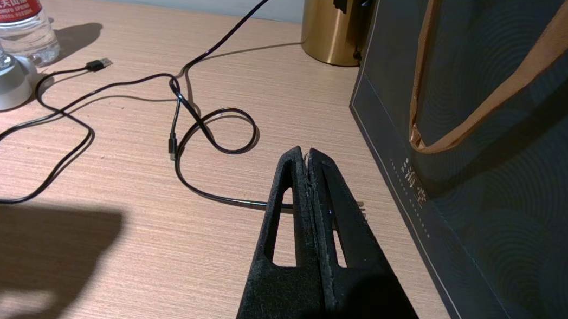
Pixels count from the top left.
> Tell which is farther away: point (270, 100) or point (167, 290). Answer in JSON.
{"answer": "point (270, 100)"}
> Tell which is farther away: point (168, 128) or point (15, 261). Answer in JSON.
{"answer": "point (168, 128)"}
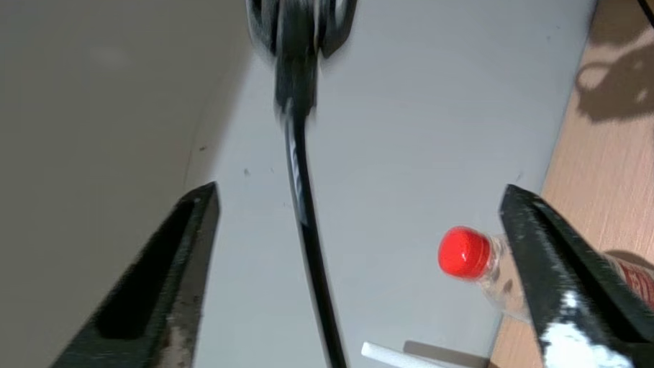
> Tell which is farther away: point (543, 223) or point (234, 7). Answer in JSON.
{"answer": "point (234, 7)"}
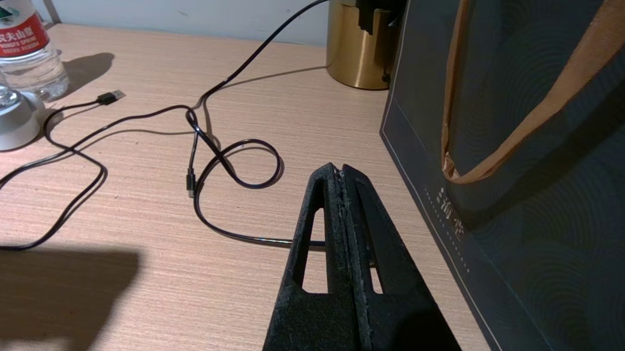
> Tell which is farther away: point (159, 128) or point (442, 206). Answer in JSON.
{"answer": "point (159, 128)"}
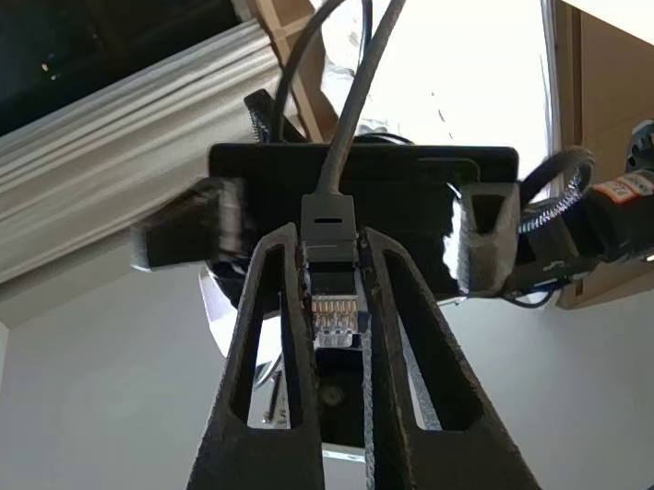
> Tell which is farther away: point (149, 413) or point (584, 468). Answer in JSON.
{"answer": "point (149, 413)"}
